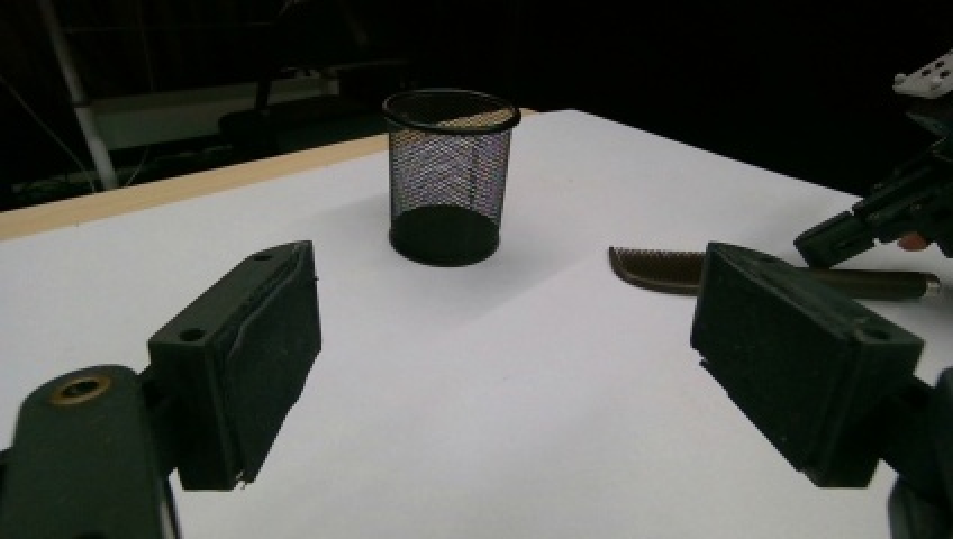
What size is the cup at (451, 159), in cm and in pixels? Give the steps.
True size: about 12.8 cm
Endpoints: (451, 88), (451, 266)
Size in the image = 266 - 88 = 178 px
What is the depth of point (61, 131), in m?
1.532
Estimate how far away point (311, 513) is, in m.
0.190
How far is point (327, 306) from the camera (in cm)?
29.6
